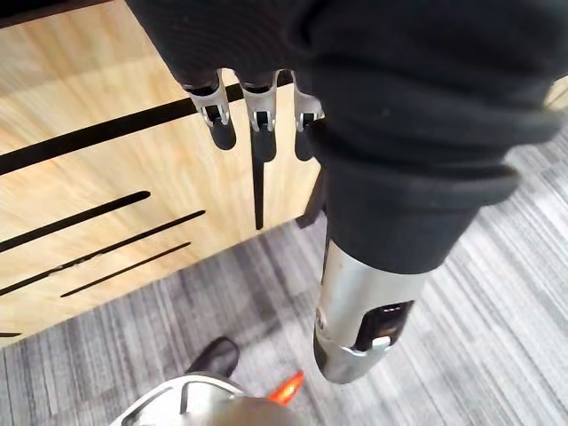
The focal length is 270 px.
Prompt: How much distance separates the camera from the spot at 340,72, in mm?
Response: 52 millimetres

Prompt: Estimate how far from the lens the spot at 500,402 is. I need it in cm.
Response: 66 centimetres

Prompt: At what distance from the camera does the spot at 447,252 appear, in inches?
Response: 3 inches

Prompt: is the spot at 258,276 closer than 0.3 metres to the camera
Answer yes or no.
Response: no

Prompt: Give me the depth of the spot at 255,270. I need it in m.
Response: 0.72 metres

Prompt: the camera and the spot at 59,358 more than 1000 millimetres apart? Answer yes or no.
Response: no

